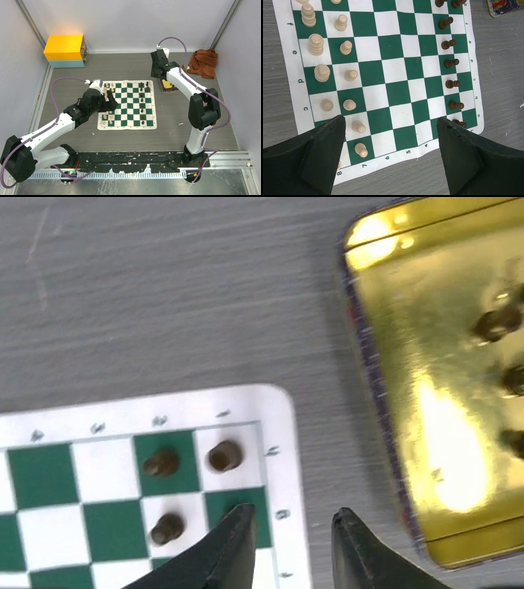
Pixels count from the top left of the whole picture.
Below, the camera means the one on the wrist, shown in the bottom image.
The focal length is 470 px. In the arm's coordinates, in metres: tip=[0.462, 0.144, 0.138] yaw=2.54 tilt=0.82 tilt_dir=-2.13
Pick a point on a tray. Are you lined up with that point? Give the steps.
Tray: pixel (436, 359)
Spot straight below the gripper: (303, 480)
Offset right in the image ~ 0.075 m
Offset up in the image ~ 0.068 m
Image right, in the arm's axes = (cos(yaw), sin(yaw)) = (cos(2.54), sin(2.54)) = (-0.824, 0.566)
Image up, in the arm's axes = (-sin(yaw), cos(yaw)) = (-0.566, -0.824)
Move = offset right * image right + offset up * image up = 0.075 * (-0.824, 0.566) + 0.068 * (-0.566, -0.824) = (-0.100, -0.014) m
Goal = tip + move = (0.462, 0.144) + (-0.100, -0.014) = (0.362, 0.130) m
Distance to move = sqrt((-0.100)**2 + (-0.014)**2) = 0.101 m
Lined up (within 0.02 m)? 0.101 >= 0.02, so no
